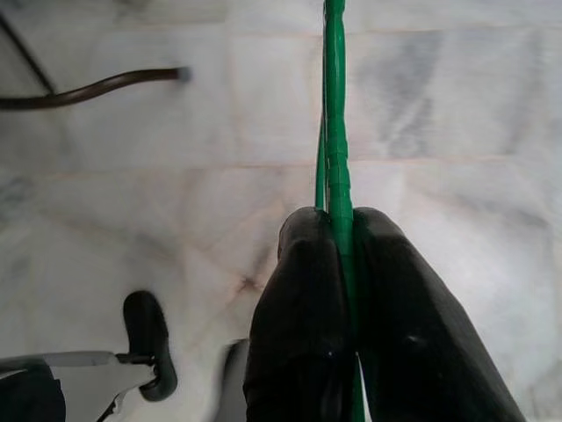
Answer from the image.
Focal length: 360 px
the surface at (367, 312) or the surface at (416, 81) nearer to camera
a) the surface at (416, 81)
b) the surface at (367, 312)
b
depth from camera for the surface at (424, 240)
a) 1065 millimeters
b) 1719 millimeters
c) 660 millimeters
c
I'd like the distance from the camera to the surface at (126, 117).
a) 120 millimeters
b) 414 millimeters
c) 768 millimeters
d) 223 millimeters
c
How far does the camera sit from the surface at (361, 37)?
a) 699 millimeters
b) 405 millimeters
a
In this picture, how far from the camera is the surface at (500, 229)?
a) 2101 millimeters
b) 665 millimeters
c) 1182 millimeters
b
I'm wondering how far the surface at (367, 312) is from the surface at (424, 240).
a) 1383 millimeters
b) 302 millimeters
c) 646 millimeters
c
